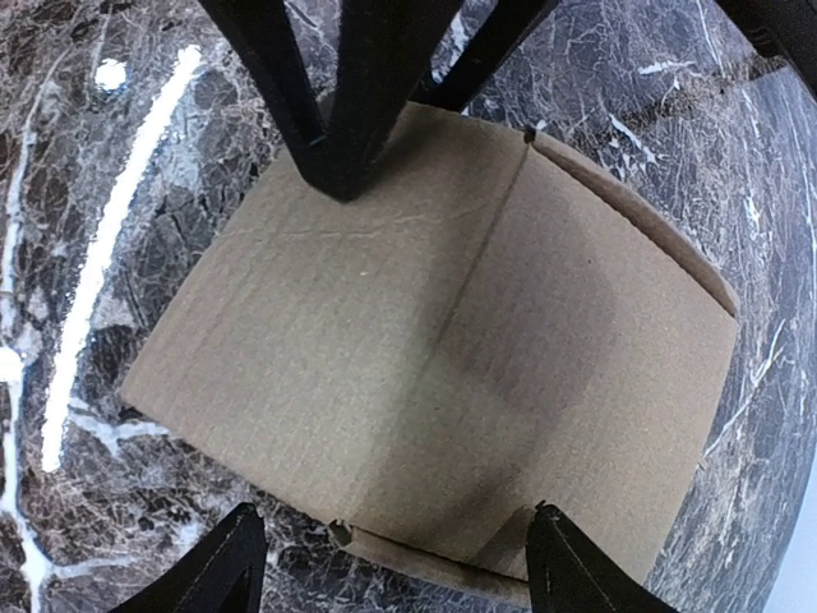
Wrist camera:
range to the plain brown paper box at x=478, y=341 from gripper tips: 0.048 metres
